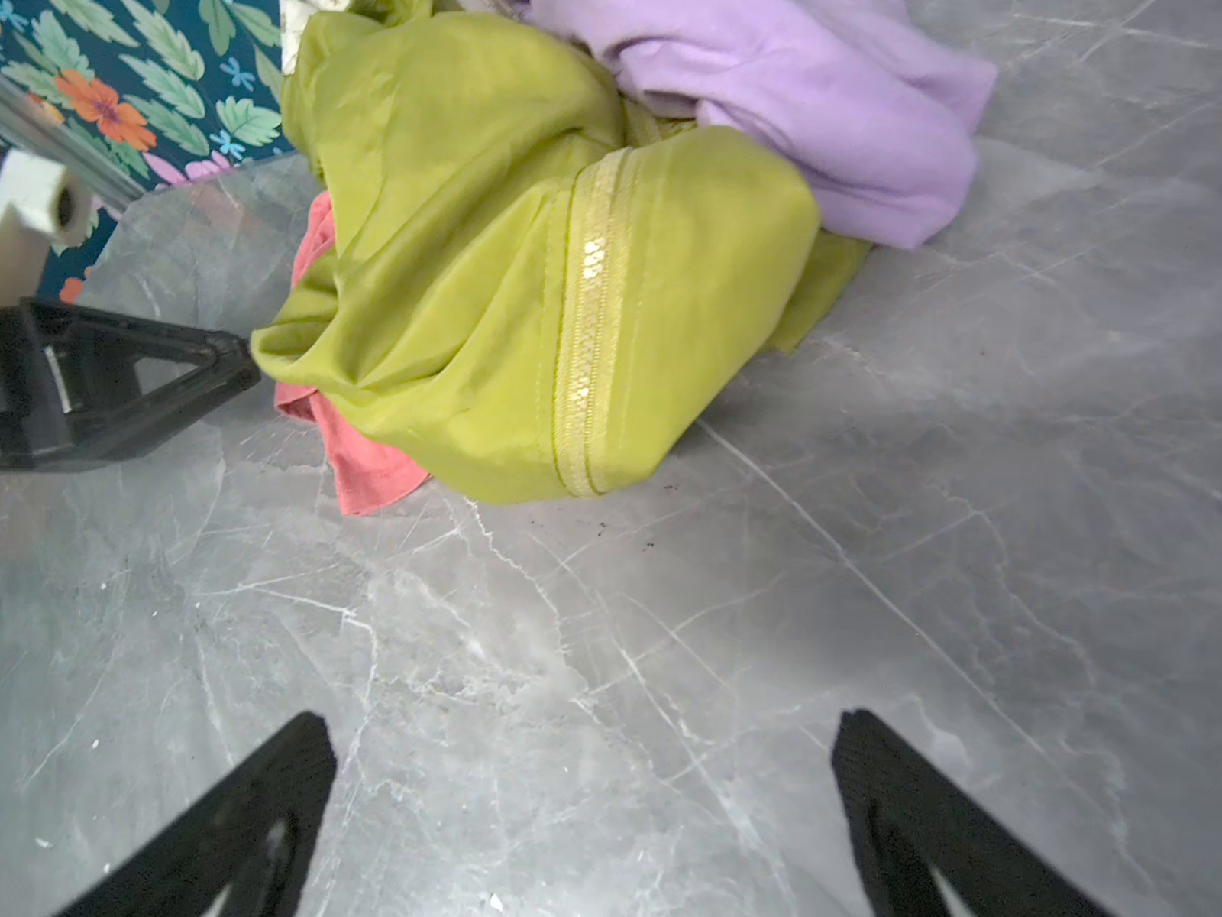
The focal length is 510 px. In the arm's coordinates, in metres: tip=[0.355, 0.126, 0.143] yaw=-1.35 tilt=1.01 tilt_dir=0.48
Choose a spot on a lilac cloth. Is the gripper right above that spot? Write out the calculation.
Lilac cloth: at (829, 78)
Spot straight below the gripper: (697, 736)
Offset right in the image: about 0.085 m
Offset up in the image: about 0.192 m
Image right, in the arm's axes = (cos(yaw), sin(yaw)) = (cos(-1.35), sin(-1.35)) = (0.219, -0.976)
Image up, in the arm's axes = (-sin(yaw), cos(yaw)) = (0.976, 0.219)
Move = offset right * image right + offset up * image up = 0.085 * (0.219, -0.976) + 0.192 * (0.976, 0.219) = (0.206, -0.041) m
Goal = tip + move = (0.355, 0.126) + (0.206, -0.041) = (0.561, 0.085) m
Length of the move = sqrt(0.206^2 + (-0.041)^2) = 0.210 m
Lined up (within 0.02 m)? 0.210 >= 0.02, so no
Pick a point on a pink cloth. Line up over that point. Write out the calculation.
Pink cloth: at (380, 475)
Spot straight below the gripper: (697, 736)
Offset right in the image: about -0.166 m
Offset up in the image: about 0.126 m
Image right, in the arm's axes = (cos(yaw), sin(yaw)) = (cos(-1.35), sin(-1.35)) = (0.219, -0.976)
Image up, in the arm's axes = (-sin(yaw), cos(yaw)) = (0.976, 0.219)
Move = offset right * image right + offset up * image up = -0.166 * (0.219, -0.976) + 0.126 * (0.976, 0.219) = (0.087, 0.190) m
Goal = tip + move = (0.355, 0.126) + (0.087, 0.190) = (0.442, 0.316) m
Length of the move = sqrt(0.087^2 + 0.190^2) = 0.209 m
Lined up already (within 0.02 m)? 0.209 >= 0.02, so no
